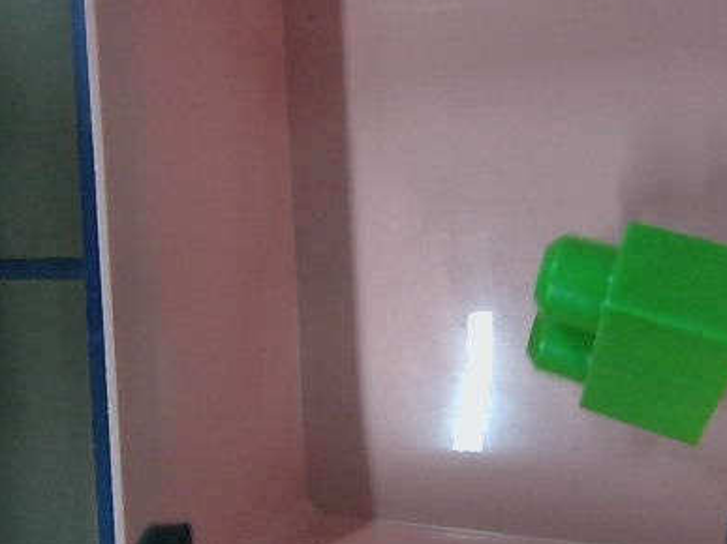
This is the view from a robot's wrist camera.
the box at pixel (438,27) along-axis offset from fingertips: 18.0 cm
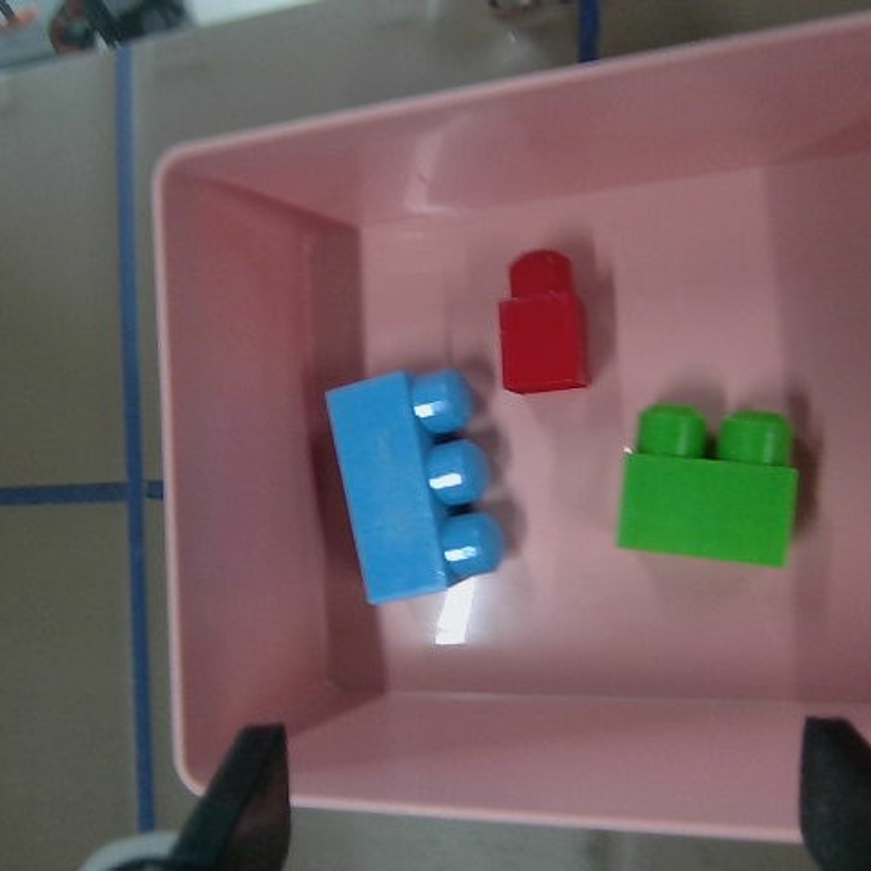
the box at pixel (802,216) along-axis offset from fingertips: 19.7 cm
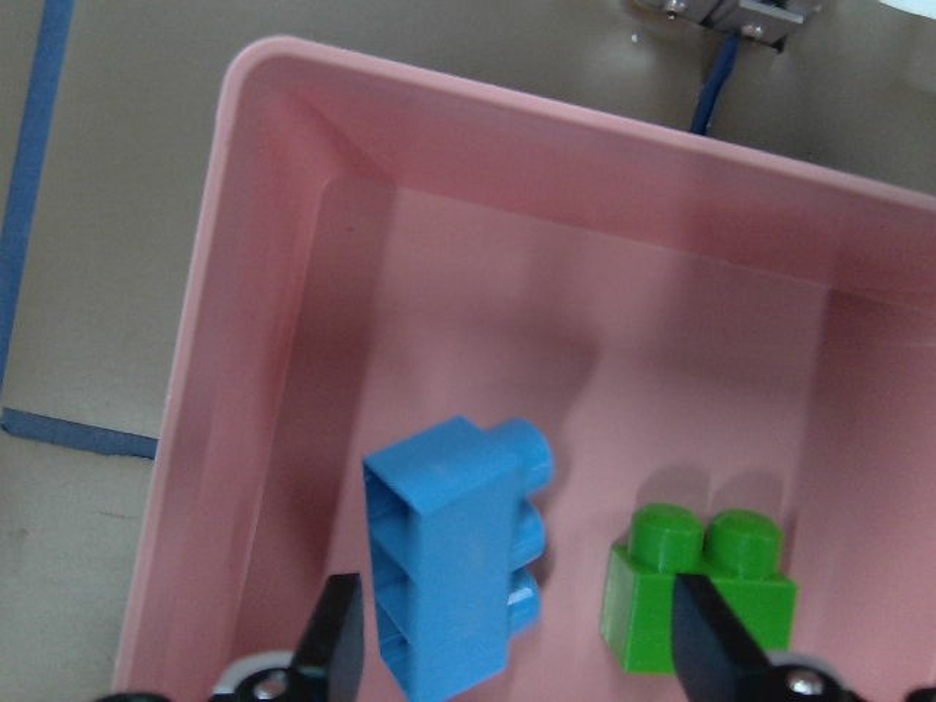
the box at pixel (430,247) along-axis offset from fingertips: 11.4 cm
